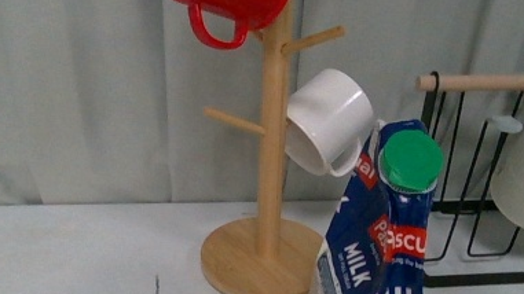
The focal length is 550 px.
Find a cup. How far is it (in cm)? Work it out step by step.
Pixel: (330, 117)
Edges: (304, 168), (348, 76)
Apparent size = sqrt((348 - 304)^2 + (168 - 76)^2) = 102 px
Actual size ≈ 8.7 cm
Depth = focal length * actual size / apparent size = 550 * 8.7 / 102 = 46.9 cm
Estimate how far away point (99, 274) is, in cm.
51.4
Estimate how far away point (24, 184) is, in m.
0.595
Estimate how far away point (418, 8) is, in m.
0.487
